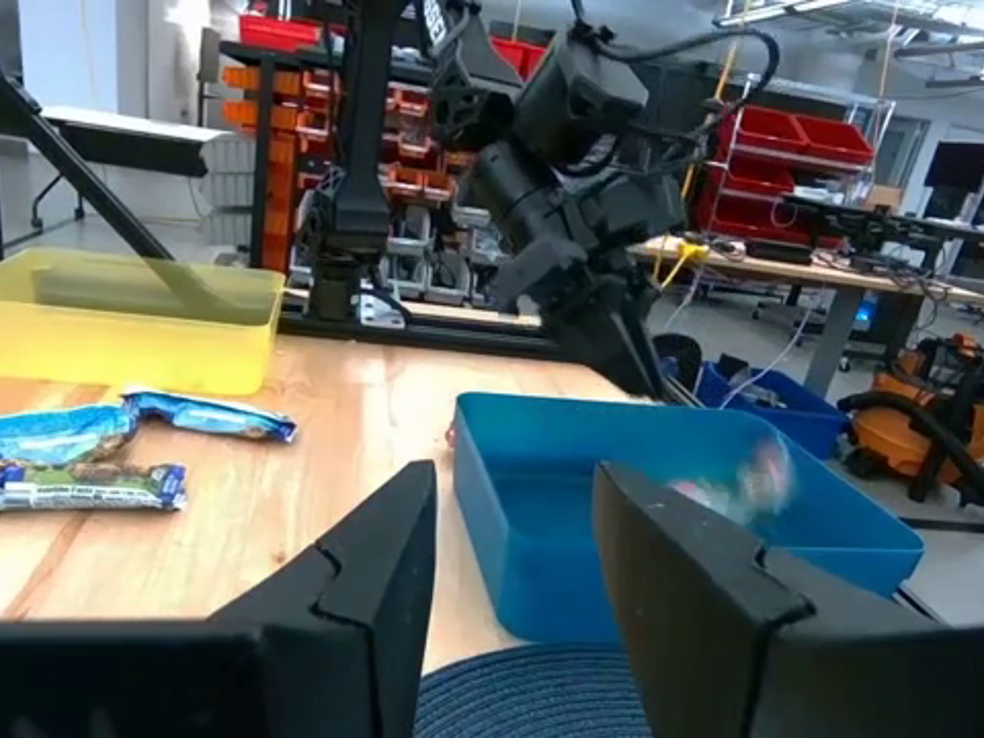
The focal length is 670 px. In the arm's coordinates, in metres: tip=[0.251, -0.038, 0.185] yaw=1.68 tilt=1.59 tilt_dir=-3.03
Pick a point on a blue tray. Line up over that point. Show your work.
Blue tray: pixel (534, 439)
Where the gripper would land: below the image
Error right in the image ≈ 0.074 m
Error up in the image ≈ 0.370 m
Image right, in the arm's axes = (cos(yaw), sin(yaw)) = (cos(1.68), sin(1.68)) = (-0.109, 0.994)
Image up, in the arm's axes = (-sin(yaw), cos(yaw)) = (-0.994, -0.109)
Move = error right × image right + error up × image up = 0.074 × (-0.109, 0.994) + 0.370 × (-0.994, -0.109) = (-0.376, 0.033) m
New position = tip + move = (0.251, -0.038) + (-0.376, 0.033) = (-0.125, -0.005) m
Length of the move = √((-0.376)² + 0.033²) = 0.377 m
Lined up before the move (within 0.02 m)? 0.377 ≥ 0.02, so no
